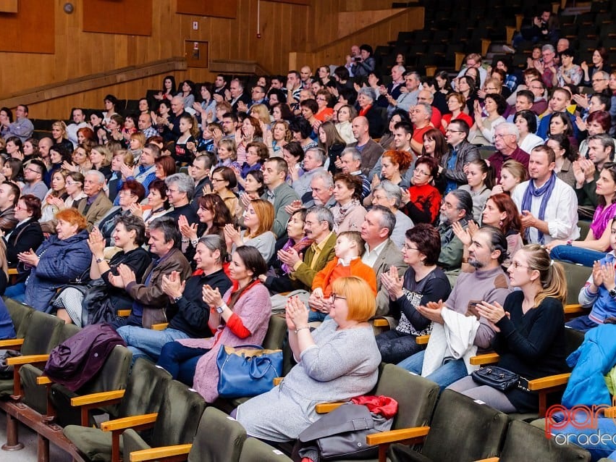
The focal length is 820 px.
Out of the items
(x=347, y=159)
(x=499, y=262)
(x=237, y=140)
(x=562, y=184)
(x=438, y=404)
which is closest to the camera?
(x=438, y=404)

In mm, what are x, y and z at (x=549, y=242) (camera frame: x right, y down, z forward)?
(1254, 62, 4216)

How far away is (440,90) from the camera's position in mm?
7911

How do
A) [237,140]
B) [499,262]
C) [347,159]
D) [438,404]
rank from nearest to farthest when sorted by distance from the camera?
[438,404], [499,262], [347,159], [237,140]

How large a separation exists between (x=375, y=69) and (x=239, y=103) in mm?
1962

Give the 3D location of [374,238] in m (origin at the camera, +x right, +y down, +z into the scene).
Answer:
(0.31, 0.04, 3.81)

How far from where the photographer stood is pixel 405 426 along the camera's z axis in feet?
9.15

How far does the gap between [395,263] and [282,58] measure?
31.6 ft

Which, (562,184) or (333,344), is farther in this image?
(562,184)

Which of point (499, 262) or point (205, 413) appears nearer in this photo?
point (205, 413)

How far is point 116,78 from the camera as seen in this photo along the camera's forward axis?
37.3ft

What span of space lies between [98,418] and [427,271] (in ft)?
5.23

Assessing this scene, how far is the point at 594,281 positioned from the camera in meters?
3.31

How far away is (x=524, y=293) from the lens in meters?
3.05

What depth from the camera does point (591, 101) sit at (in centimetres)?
584

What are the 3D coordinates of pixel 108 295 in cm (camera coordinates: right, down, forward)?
(-101, 32, 414)

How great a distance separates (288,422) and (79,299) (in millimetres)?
1867

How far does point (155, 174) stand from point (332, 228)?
2.50 meters

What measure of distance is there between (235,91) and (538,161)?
5940 millimetres

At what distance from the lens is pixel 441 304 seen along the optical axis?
3.20 meters

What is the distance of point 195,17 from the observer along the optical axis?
39.3 feet

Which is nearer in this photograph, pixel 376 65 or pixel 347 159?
pixel 347 159

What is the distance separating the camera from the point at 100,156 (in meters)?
6.86
